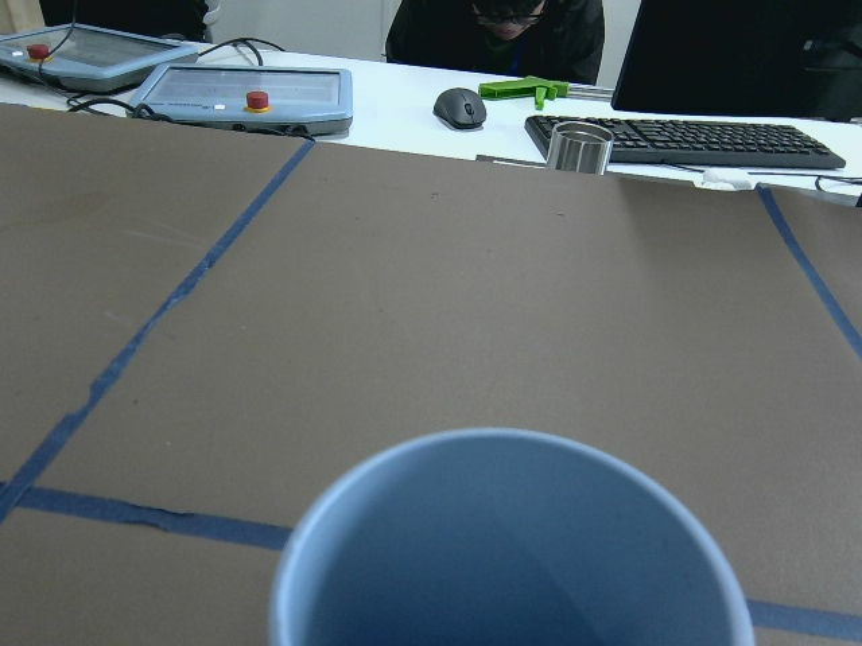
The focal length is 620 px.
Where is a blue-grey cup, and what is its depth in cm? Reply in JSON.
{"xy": [501, 537], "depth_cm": 15.7}
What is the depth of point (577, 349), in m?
0.350
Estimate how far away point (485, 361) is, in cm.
33.6
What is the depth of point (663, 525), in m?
0.130
